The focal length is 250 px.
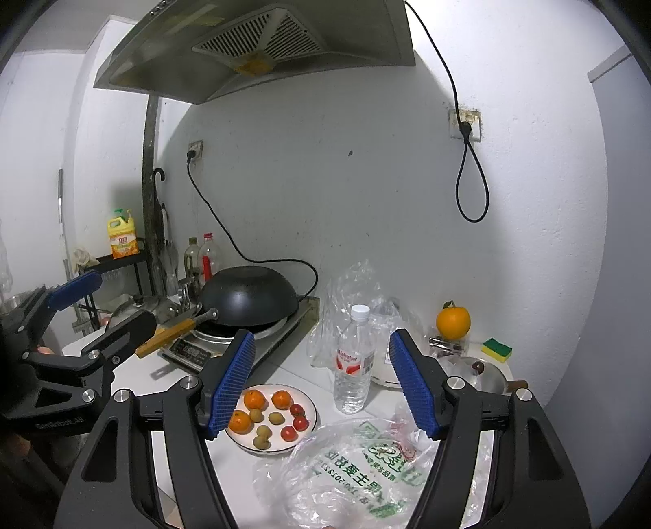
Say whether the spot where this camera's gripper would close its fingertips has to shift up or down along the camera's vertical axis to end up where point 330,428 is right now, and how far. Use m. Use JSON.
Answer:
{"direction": "down", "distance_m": 0.238}

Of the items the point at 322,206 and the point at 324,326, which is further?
the point at 322,206

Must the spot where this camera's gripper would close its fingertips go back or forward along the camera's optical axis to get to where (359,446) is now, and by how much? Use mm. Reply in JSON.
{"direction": "forward", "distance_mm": 222}

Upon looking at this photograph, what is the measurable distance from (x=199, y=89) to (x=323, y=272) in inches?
33.70

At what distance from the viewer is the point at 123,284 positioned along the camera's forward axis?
102.2 cm

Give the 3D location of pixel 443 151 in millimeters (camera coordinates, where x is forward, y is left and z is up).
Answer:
(569, -329, 307)

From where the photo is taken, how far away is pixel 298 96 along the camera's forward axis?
681 mm

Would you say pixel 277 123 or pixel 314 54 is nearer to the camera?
pixel 314 54

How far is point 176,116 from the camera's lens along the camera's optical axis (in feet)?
2.963

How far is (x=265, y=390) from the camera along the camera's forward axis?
0.466 metres

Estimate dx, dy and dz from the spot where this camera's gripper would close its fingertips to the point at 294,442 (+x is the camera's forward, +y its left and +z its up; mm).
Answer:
(225, 49, -270)

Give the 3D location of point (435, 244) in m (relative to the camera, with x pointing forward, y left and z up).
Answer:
(0.640, -0.314, 0.058)

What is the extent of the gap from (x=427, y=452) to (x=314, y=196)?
70.8 cm

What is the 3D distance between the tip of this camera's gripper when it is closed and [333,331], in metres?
0.421

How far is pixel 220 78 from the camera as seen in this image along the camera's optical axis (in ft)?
2.232

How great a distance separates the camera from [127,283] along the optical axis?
1.041 metres

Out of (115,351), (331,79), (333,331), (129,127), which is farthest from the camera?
(129,127)

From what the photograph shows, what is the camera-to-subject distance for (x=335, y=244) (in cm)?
75.8

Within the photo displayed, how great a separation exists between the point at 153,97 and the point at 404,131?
1198mm

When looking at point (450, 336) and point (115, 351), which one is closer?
point (115, 351)

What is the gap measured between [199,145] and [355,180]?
0.691 meters

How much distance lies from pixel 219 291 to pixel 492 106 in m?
0.915

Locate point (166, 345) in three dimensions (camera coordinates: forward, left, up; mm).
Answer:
(515, 387, -199)

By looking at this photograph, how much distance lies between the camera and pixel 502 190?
1.728 ft

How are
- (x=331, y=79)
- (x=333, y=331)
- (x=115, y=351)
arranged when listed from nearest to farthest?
(x=115, y=351)
(x=333, y=331)
(x=331, y=79)

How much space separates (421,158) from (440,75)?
279 mm

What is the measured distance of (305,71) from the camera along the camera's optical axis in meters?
0.634
